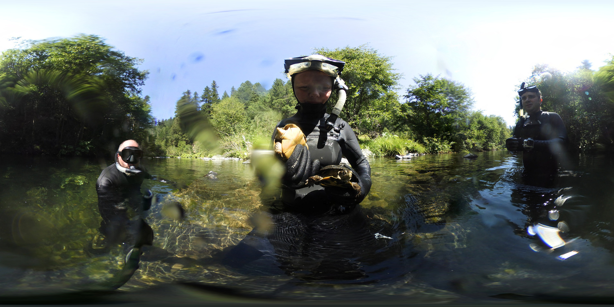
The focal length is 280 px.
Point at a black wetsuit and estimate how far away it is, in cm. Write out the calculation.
Pixel: (326, 153)
Endpoints: (325, 106), (326, 199)
Apparent size = √((326 − 325)² + (199 − 106)²) = 93 px
Physical size ≈ 48.0 cm
Depth = focal length × physical size / apparent size = 280 × 48.0 / 93 = 144.5 cm
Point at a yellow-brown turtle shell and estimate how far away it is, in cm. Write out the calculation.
Pixel: (335, 178)
Endpoints: (309, 177), (357, 180)
Apparent size = √((357 − 309)² + (180 − 177)²) = 48 px
Physical size ≈ 17.6 cm
Depth = focal length × physical size / apparent size = 280 × 17.6 / 48 = 102.7 cm
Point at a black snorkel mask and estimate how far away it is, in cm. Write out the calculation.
Pixel: (326, 69)
Endpoints: (303, 56), (344, 104)
Apparent size = √((344 − 303)² + (104 − 56)²) = 63 px
Physical size ≈ 28.0 cm
Depth = focal length × physical size / apparent size = 280 × 28.0 / 63 = 124.4 cm
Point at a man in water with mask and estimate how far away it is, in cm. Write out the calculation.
Pixel: (320, 136)
Endpoints: (312, 54), (326, 199)
Apparent size = √((326 − 312)² + (199 − 54)²) = 146 px
Physical size ≈ 72.2 cm
Depth = focal length × physical size / apparent size = 280 × 72.2 / 146 = 138.5 cm
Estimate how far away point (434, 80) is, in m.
1.342
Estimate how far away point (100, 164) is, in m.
0.988
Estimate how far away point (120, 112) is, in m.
1.007
